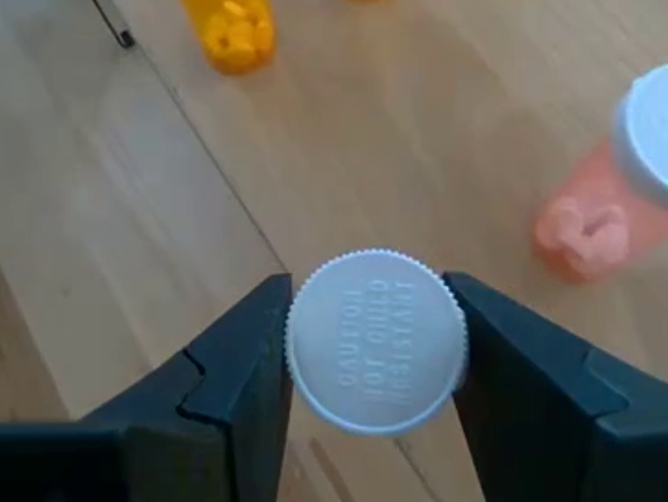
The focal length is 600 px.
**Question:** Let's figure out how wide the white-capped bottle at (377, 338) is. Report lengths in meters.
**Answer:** Something like 0.026 meters.

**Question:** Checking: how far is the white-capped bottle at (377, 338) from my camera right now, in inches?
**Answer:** Looks like 3.4 inches.

